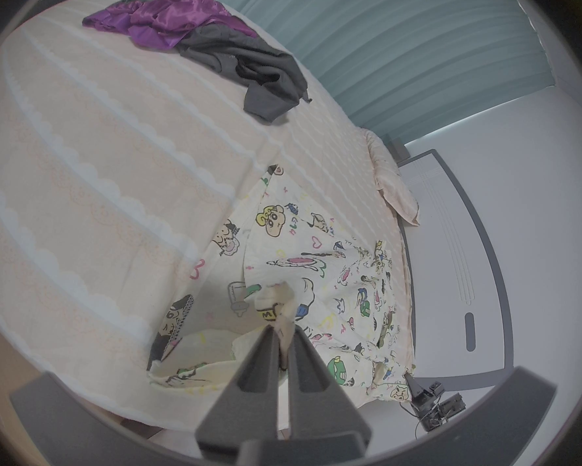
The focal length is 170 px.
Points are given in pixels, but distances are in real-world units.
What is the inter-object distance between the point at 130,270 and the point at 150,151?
0.117 m

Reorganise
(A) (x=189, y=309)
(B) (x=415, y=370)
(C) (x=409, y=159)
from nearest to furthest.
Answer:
1. (A) (x=189, y=309)
2. (B) (x=415, y=370)
3. (C) (x=409, y=159)

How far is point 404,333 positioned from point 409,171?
1.109m

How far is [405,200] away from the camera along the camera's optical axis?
2.671 feet

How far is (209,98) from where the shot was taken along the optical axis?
0.204 m

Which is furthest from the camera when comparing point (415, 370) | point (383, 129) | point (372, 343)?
point (383, 129)

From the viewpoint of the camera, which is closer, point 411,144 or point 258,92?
point 258,92

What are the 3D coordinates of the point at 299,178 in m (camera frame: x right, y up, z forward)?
(0.016, 0.098, 0.296)

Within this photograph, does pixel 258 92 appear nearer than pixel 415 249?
Yes

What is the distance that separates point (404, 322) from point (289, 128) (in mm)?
790

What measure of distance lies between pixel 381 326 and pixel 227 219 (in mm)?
431

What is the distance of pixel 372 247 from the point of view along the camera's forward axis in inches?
18.45

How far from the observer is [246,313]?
14.5cm

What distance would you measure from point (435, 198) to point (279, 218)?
110.0 cm

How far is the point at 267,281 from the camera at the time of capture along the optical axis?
168 millimetres

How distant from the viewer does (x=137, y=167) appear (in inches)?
4.59

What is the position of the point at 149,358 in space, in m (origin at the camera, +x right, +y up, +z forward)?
(-0.106, -0.094, 0.083)

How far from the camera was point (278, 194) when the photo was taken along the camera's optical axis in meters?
0.239

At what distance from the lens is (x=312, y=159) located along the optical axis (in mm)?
360

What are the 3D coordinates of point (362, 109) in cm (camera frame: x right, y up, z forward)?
(62.1, 106.1, 121.2)

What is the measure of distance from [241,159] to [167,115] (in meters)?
0.112

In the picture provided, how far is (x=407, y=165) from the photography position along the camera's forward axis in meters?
1.130

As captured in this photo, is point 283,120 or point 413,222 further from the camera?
point 413,222
